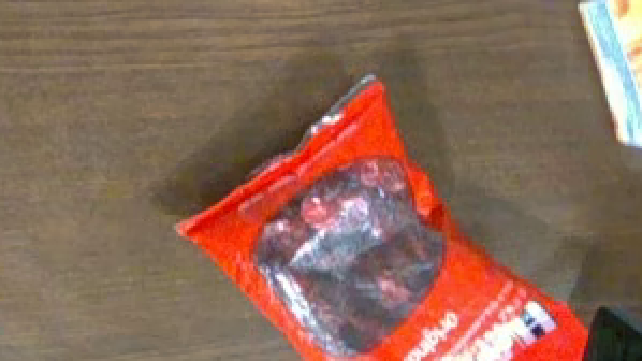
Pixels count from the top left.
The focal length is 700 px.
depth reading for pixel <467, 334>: 12.6 inches.
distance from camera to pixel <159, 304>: 13.2 inches.
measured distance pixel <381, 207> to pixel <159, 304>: 4.5 inches.
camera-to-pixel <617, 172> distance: 14.5 inches.
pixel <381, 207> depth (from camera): 12.5 inches.
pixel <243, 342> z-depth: 13.5 inches.
